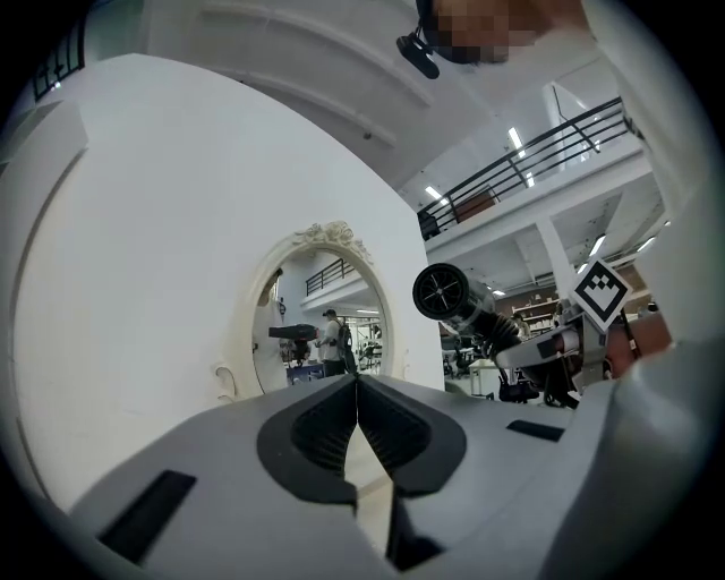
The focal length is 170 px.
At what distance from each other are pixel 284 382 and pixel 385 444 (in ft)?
1.31

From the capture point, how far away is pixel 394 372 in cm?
56.7

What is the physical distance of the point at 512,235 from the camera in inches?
79.62

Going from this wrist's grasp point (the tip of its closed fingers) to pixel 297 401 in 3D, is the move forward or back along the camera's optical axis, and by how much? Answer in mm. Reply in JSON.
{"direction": "back", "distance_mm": 40}

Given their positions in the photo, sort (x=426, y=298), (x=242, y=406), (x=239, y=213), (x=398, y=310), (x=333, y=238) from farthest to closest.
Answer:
(x=398, y=310)
(x=333, y=238)
(x=239, y=213)
(x=426, y=298)
(x=242, y=406)

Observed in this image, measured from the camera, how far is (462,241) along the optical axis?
2696 mm

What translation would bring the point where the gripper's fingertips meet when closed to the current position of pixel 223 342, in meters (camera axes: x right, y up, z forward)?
(-0.304, -0.065, 0.195)

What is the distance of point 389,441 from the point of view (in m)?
0.07

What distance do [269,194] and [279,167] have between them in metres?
0.16

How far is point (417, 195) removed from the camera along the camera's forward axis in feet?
16.48

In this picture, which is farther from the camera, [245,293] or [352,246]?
[352,246]

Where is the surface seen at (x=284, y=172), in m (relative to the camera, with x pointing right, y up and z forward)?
(-0.277, 0.434, 0.532)

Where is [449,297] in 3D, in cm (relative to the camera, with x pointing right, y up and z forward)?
(6.9, -0.7, 12.1)

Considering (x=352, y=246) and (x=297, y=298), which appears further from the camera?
(x=352, y=246)

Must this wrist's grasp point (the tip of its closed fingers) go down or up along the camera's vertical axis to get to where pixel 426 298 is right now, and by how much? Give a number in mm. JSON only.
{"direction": "up", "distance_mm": 46}

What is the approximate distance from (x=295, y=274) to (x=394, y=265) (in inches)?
18.01

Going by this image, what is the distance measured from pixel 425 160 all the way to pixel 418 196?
1.31m

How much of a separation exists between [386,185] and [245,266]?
1.03 metres

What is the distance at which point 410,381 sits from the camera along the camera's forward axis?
619 millimetres

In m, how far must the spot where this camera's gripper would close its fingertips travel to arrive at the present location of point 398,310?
0.58

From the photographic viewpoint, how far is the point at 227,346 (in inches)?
12.06

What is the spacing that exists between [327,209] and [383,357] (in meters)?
0.60

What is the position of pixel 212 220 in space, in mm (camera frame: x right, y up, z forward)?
(-386, 181, 346)

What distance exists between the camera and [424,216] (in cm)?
351.5

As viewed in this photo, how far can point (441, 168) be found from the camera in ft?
13.09

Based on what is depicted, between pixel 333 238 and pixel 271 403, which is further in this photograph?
pixel 333 238

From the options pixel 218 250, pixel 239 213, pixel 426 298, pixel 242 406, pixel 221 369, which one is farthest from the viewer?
pixel 239 213
